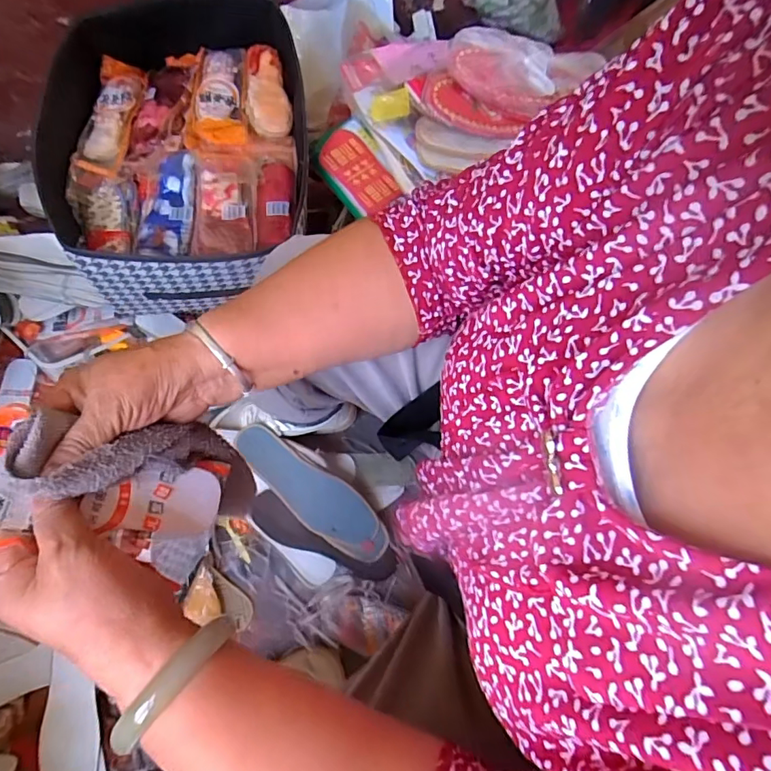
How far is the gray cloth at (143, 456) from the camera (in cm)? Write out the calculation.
Opposite edges: (4, 457), (253, 478)
Physical span ≈ 16.3 cm
Apparent span = √((253 − 4)² + (478 − 457)²) = 250 px
Focal length ≈ 500 px
Distance from the camera = focal length × physical span ÷ apparent span = 500 × 16.3 ÷ 250 = 32.6 cm
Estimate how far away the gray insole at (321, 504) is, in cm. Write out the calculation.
Opposite edges: (235, 439), (389, 548)
Physical span ≈ 28.7 cm
Apparent span = √((389 − 235)² + (548 − 439)²) = 189 px
Distance from the camera = focal length × physical span ÷ apparent span = 500 × 28.7 ÷ 189 = 75.9 cm
